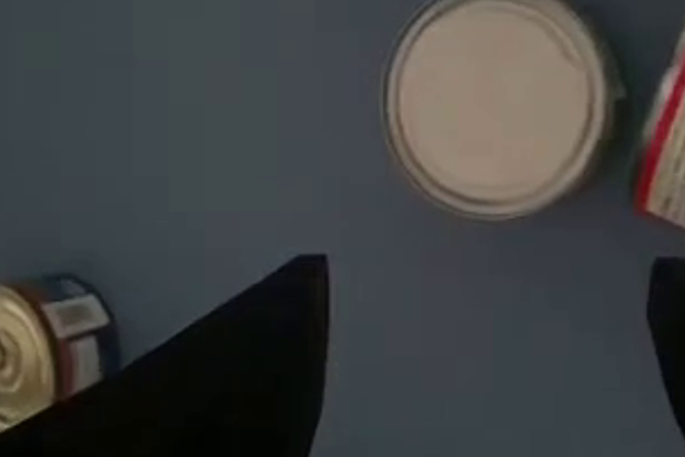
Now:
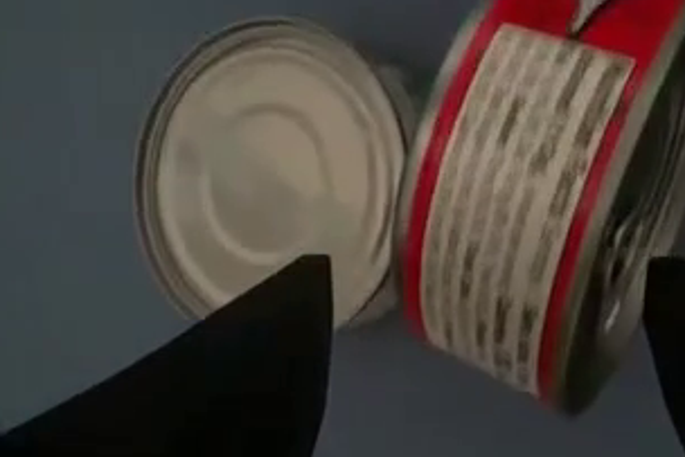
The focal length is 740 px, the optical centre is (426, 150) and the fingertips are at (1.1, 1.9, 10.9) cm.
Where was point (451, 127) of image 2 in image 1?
out of view
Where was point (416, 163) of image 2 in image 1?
[663, 95]
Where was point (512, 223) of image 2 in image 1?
out of view
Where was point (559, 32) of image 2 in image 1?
out of view
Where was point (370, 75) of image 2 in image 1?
[577, 23]
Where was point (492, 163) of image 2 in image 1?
out of view
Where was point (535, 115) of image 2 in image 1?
out of view
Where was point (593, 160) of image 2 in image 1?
out of view
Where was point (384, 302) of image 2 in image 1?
[581, 182]
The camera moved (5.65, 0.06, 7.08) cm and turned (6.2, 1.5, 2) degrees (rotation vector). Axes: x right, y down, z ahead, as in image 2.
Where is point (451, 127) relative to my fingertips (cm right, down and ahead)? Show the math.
In image 1: out of view, so can't triangulate
Depth ≈ 10.6 cm
Right of the camera = (x − centre x) × depth ÷ focal length = (451 − 426) × 10.6 ÷ 740 = 0.4 cm
Down from the camera = (y − centre y) × depth ÷ focal length = (127 − 150) × 10.6 ÷ 740 = -0.3 cm
Offset = (right, down, depth) − fingertips = (0.4, -0.3, 10.6) − (1.1, 1.9, 10.9) = (-0.7, -2.2, -0.3) cm
Would closing now pinch that exact spot? no
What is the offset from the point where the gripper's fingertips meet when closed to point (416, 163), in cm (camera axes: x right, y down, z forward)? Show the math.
In image 1: (663, 95)
Lens distortion: small
Without the rotation = (663, 95) rotated by (-6.2, -1.5, -2) degrees = (641, 167)
Shift in x = 641 − 416 = 225 px
Pixels from centre = 641 − 426 = 215 px
Depth = (focal length × move right − pixels from centre × move ahead) ÷ shift = (740 × 5.65 − 215 × 7.08) ÷ 225 = (4181 − 1522.2) ÷ 225 = 2658.8 ÷ 225 = 11.8 cm
Right of the camera = (x − centre x) × depth ÷ focal length = (416 − 426) × 11.8 ÷ 740 = -0.2 cm
Down from the camera = (y − centre y) × depth ÷ focal length = (163 − 150) × 11.8 ÷ 740 = 0.2 cm
Offset = (right, down, depth) − fingertips = (-0.2, 0.2, 11.8) − (1.1, 1.9, 10.9) = (-1.3, -1.7, 0.9) cm
Would closing now pinch that exact spot? maybe
